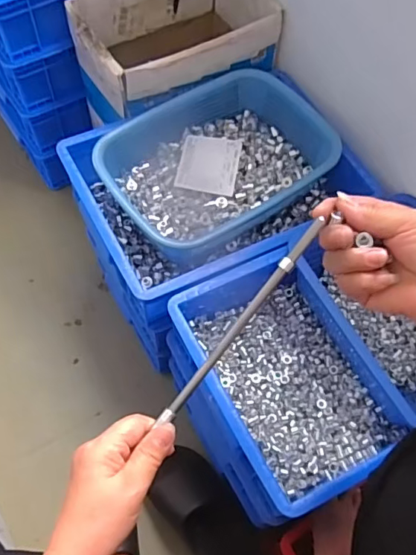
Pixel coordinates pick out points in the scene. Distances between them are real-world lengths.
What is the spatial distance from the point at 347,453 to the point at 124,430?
1.159 feet

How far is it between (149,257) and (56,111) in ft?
1.34

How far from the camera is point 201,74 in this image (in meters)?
0.81

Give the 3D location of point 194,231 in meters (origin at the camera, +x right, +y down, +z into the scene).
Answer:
(-0.019, -0.065, 0.741)

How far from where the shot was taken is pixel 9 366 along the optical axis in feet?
3.00

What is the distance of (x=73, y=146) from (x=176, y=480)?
1.762 ft

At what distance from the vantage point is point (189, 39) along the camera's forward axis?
104.9 cm

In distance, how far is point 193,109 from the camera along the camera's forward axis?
84.8cm

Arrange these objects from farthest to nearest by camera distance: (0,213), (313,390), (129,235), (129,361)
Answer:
(0,213) > (129,361) > (129,235) > (313,390)

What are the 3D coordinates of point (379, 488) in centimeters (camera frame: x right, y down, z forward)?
(15.6, 19.2, 43.9)

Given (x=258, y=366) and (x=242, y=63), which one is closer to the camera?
(x=258, y=366)

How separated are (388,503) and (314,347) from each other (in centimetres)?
30.7

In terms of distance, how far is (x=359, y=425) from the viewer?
2.106 feet

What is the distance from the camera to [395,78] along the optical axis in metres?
0.75

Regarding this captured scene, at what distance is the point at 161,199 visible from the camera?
0.78m

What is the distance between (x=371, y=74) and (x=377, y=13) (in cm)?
8.0

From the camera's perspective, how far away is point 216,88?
2.774ft

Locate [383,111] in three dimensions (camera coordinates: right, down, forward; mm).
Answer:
(268, -251, 787)

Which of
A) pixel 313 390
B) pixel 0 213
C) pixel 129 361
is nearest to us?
pixel 313 390

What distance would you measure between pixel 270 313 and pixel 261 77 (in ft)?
1.28

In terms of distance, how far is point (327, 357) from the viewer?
710mm

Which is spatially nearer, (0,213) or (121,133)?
(121,133)

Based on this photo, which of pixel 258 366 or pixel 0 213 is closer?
pixel 258 366
